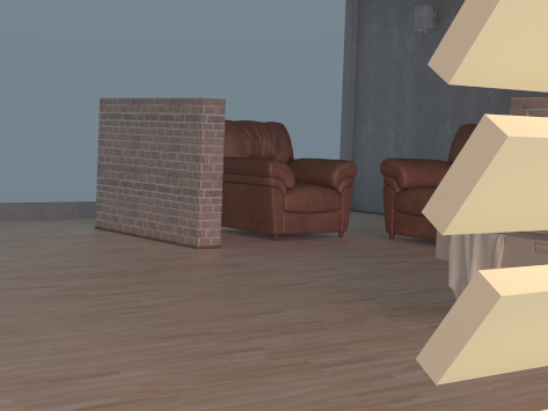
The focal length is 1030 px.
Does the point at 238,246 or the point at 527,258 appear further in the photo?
the point at 238,246

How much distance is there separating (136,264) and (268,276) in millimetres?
838

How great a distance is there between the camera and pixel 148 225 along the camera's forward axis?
301 inches

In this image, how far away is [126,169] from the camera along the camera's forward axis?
25.8 feet

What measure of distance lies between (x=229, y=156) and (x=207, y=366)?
15.7 feet

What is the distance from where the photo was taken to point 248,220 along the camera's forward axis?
8.13 m

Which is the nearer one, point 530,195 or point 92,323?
point 530,195

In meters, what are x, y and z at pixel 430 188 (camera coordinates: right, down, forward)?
(1.21, -0.14, 8.13)

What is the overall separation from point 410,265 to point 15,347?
3520mm

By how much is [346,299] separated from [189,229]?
2.16 meters

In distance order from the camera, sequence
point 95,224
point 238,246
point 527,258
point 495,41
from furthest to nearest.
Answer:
1. point 95,224
2. point 238,246
3. point 527,258
4. point 495,41

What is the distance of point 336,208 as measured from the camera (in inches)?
327

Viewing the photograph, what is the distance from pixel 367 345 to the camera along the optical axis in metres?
4.23

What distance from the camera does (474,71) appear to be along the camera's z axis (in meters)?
0.45

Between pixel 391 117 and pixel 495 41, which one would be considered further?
pixel 391 117

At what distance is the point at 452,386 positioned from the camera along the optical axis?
363cm

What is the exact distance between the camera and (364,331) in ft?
14.8

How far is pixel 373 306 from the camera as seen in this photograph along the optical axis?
17.0 ft

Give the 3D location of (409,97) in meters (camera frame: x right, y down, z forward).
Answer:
(1.37, -1.10, 10.55)

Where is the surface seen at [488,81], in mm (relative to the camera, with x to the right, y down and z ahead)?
(93, -55, 457)

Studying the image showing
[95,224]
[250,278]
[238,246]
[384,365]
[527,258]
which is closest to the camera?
[384,365]

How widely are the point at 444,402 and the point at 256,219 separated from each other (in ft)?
15.5

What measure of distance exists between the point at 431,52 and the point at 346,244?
126 inches
